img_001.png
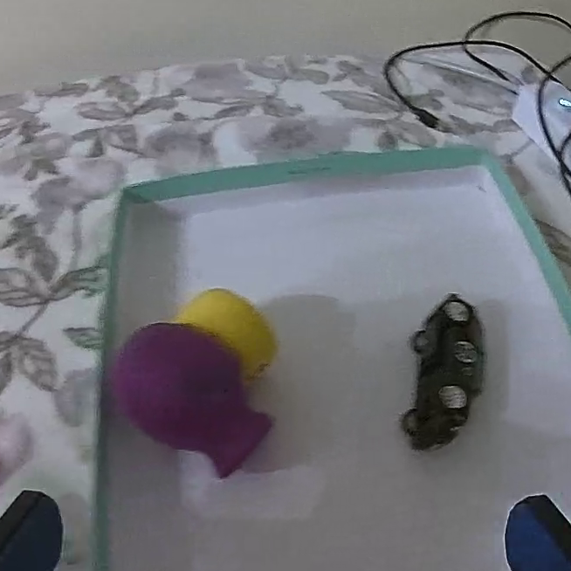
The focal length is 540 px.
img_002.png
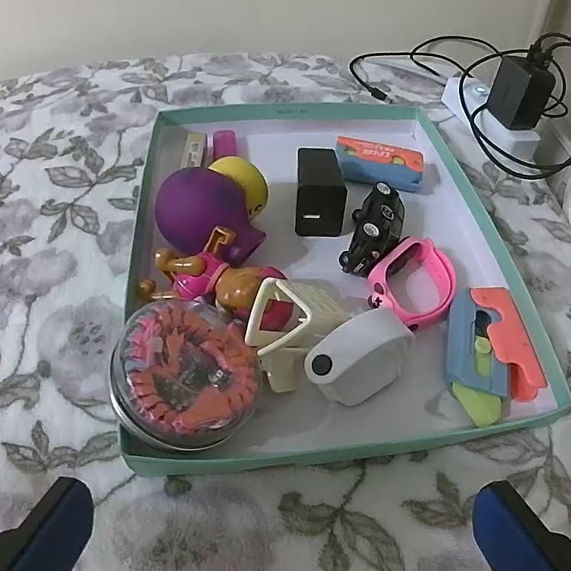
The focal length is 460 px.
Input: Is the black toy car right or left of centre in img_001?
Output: Right.
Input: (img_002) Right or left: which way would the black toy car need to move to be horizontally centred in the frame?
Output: Left.
